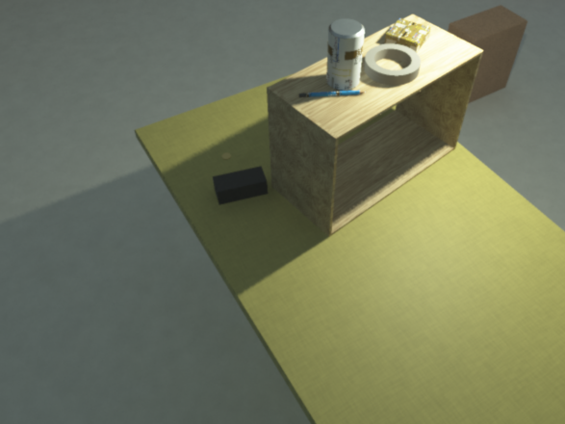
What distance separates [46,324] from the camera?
1914 millimetres

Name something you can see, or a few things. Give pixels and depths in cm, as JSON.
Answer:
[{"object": "pencil", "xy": [331, 93], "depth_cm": 104.8}, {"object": "box", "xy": [240, 185], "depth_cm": 123.4}, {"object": "can", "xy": [345, 54], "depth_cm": 99.7}]

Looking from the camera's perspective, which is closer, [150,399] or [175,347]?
[150,399]

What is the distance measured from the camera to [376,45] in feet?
3.685

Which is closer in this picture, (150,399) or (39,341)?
(150,399)

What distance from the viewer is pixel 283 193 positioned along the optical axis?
1.258 meters

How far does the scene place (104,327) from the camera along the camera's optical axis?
6.235ft

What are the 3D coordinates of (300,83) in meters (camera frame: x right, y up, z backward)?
(0.037, 0.257, -1.082)

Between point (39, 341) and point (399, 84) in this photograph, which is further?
point (39, 341)

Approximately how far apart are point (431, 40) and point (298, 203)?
46.2 cm

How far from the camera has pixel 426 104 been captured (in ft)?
4.439

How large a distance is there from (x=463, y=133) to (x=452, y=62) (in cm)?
147.4

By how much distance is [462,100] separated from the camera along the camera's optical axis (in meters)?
1.255

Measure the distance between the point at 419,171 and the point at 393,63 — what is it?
29.6 centimetres

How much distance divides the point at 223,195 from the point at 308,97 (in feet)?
1.040

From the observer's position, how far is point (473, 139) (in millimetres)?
2484

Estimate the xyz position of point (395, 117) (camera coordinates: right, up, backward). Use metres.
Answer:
(0.300, 0.253, -1.439)

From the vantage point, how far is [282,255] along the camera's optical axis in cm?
115.8
